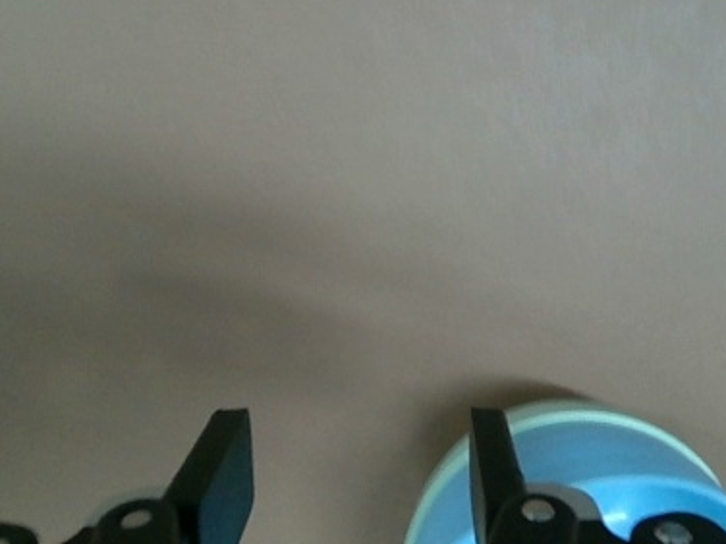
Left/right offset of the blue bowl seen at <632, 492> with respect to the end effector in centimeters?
right 8.5 centimeters

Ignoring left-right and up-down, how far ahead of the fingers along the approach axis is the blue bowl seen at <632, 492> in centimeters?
about 7.9 centimeters

